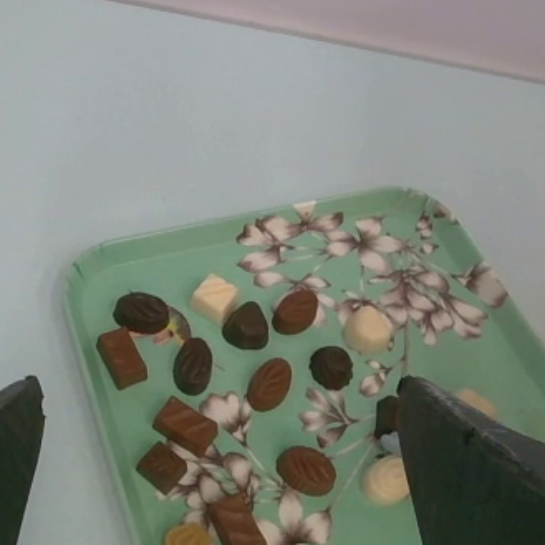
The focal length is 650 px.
If air were blown at the tray at <391, 249> from the photo's middle outward, which way would the tray at <391, 249> be pushed, left or right? Format: JSON -> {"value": "right"}
When the tray at <391, 249> is dragged toward the photo's centre, which side of it trails, left or right? Format: JSON -> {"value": "right"}
